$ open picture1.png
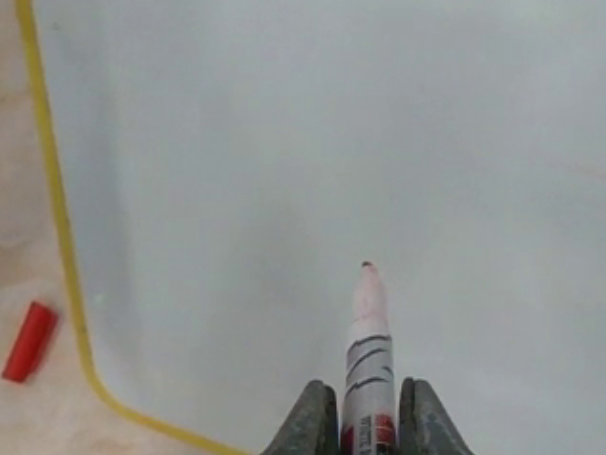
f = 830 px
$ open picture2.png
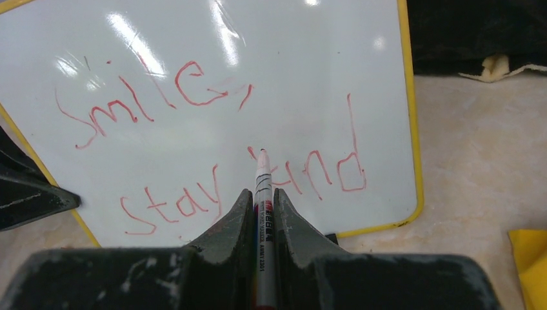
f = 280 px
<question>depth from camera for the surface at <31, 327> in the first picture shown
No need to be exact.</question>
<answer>The surface at <31, 327> in the first picture shown sits about 0.43 meters away.</answer>
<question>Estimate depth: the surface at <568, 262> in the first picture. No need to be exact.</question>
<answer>It's roughly 0.24 meters from the lens.</answer>
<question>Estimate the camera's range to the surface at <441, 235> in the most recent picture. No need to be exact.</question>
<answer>Somewhere near 0.29 meters.</answer>
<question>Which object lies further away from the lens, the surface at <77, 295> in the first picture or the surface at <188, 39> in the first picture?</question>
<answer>It's the surface at <77, 295> in the first picture.</answer>
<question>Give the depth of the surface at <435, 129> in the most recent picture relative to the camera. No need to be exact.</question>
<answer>About 0.34 meters from the camera.</answer>
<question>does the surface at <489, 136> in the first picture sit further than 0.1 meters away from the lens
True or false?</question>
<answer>True.</answer>
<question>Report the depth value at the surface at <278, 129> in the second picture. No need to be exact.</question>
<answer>About 0.24 meters from the camera.</answer>
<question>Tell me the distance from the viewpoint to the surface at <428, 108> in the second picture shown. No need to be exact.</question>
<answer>0.36 meters or so.</answer>
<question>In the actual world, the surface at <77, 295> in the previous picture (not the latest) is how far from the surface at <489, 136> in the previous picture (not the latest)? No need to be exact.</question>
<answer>Around 0.20 meters, point to point.</answer>
